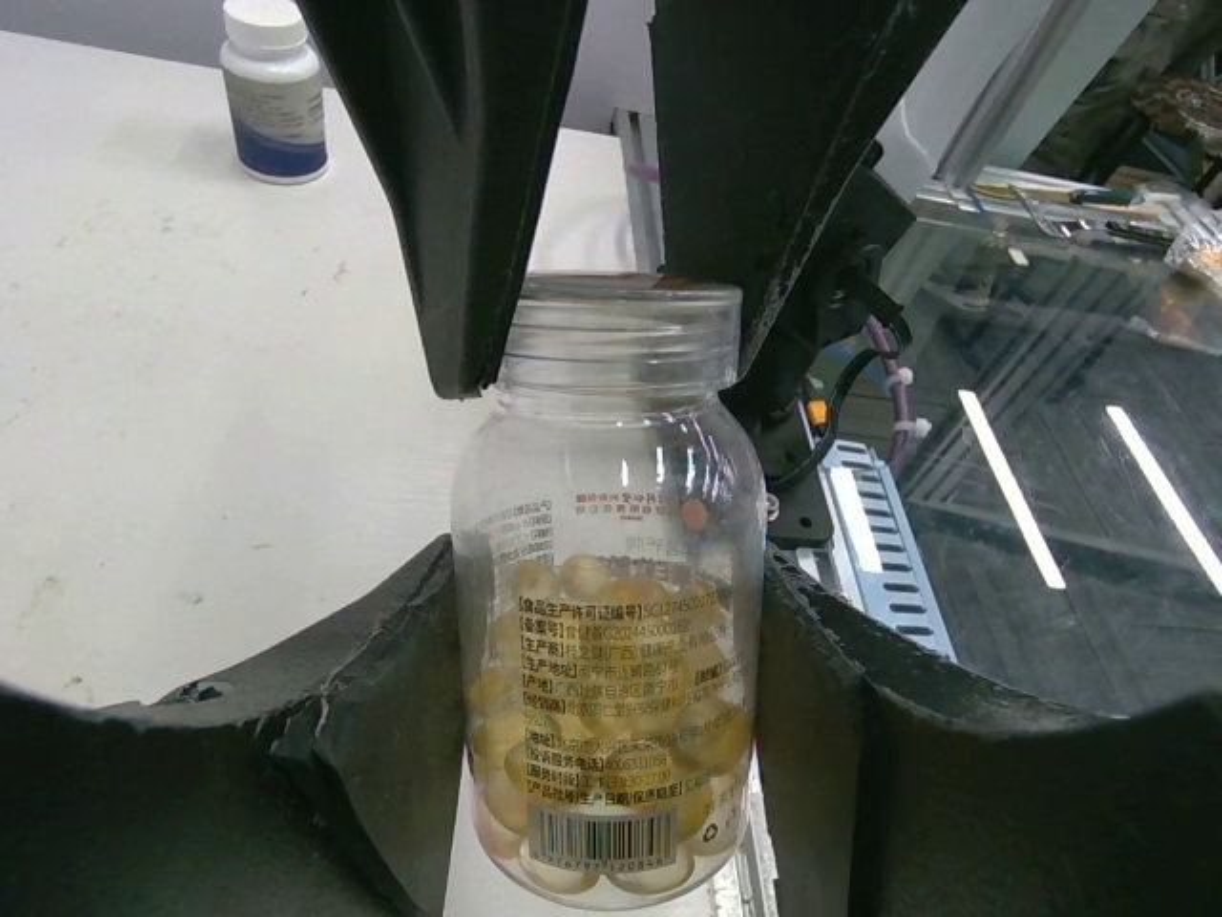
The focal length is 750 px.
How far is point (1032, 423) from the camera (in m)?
0.448
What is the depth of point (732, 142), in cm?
11.7
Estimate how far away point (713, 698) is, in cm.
10.9
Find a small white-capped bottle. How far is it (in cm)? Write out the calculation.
Position in the image: (270, 65)
Edge pixels: (229, 94), (320, 86)
Apparent size = sqrt((320 - 229)^2 + (94 - 86)^2) = 91 px
Physical size: about 4.8 cm
Distance from the camera = focal length * physical size / apparent size = 750 * 4.8 / 91 = 39.6 cm
